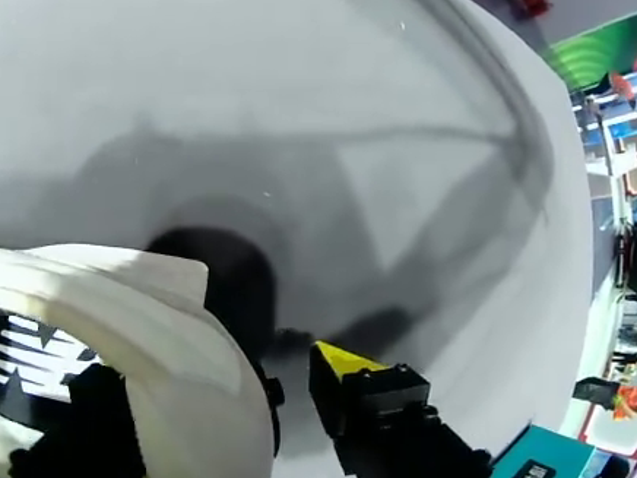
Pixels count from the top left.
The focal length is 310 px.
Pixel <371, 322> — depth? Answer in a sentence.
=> Pixel <371, 322> sits about 17.8 centimeters away.
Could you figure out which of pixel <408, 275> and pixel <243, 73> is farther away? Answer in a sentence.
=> It's pixel <408, 275>.
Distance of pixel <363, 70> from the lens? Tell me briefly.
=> About 18.3 centimeters.
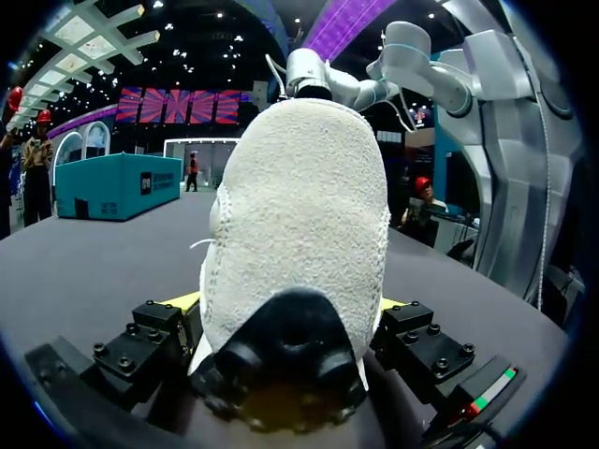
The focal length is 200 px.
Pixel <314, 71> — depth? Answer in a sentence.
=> Pixel <314, 71> sits about 35.8 centimeters away.
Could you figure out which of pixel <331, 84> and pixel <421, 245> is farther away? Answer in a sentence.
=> It's pixel <331, 84>.
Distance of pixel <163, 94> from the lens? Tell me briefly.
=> About 377.0 centimeters.
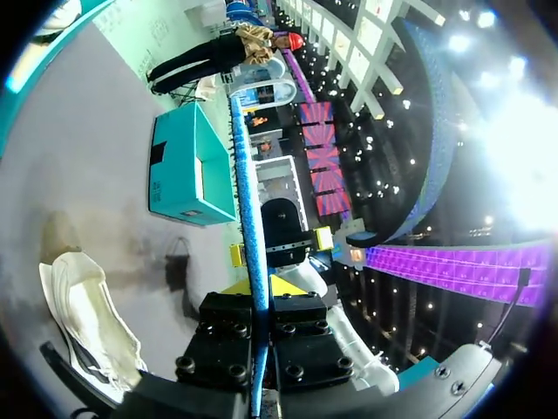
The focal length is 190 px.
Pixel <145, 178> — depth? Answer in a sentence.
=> Pixel <145, 178> sits about 37.5 centimeters away.
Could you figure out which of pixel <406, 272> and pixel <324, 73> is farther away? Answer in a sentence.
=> It's pixel <324, 73>.
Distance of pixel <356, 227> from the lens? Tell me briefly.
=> About 618.4 centimeters.
